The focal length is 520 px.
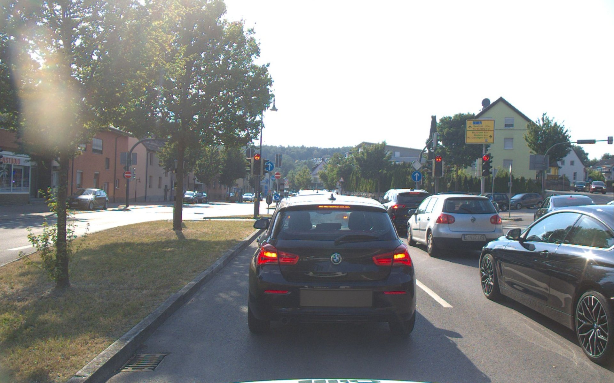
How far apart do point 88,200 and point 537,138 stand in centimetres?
4707

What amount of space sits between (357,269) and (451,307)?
2.67 meters

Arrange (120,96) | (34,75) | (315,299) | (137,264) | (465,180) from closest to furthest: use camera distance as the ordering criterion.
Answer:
(315,299) → (34,75) → (120,96) → (137,264) → (465,180)

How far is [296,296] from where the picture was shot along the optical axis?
194 inches

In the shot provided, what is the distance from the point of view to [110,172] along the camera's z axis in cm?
5125

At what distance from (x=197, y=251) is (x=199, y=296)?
15.1 ft

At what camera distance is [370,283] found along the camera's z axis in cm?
480

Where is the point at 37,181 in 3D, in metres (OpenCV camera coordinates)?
(-21.22, -0.54, 39.94)

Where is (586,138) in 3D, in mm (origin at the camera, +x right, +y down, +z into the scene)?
(27557, -4773, 51953)

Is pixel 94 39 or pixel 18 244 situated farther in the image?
pixel 18 244

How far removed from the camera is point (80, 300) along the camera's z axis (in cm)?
635

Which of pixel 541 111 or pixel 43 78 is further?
pixel 541 111

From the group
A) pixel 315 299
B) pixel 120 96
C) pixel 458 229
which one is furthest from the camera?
pixel 458 229

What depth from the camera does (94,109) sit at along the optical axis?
705 cm

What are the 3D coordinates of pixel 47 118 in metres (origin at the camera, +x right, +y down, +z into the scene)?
(-3.50, -0.88, 6.85)

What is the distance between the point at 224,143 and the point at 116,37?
11.6 metres

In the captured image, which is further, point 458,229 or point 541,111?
point 541,111

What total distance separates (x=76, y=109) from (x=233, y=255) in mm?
5751

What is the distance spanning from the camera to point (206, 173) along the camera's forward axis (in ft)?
249

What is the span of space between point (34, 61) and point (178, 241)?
8.26 meters

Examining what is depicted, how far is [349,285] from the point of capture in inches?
182

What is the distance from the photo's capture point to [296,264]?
16.2 ft

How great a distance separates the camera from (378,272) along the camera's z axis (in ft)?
16.2
